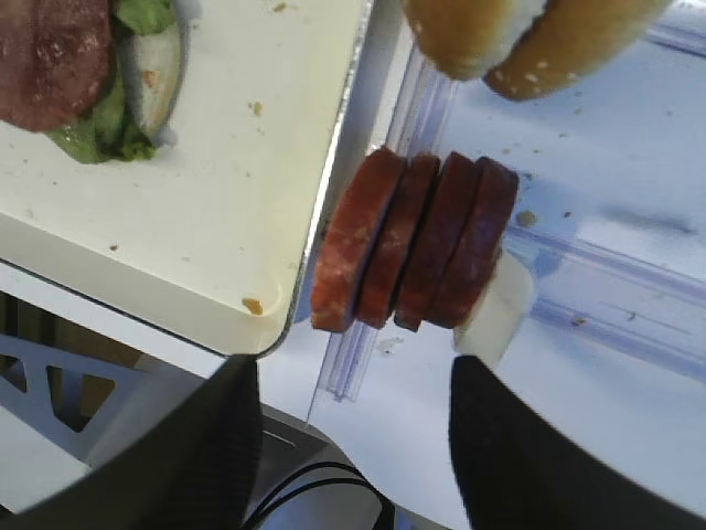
Along the camera's viewing axis, the meat patty near column 359, row 215 is 0.156 m out.
In its own frame, the gripper should go toward the meat patty near column 359, row 215 by 0.001 m to the right and 0.026 m up.
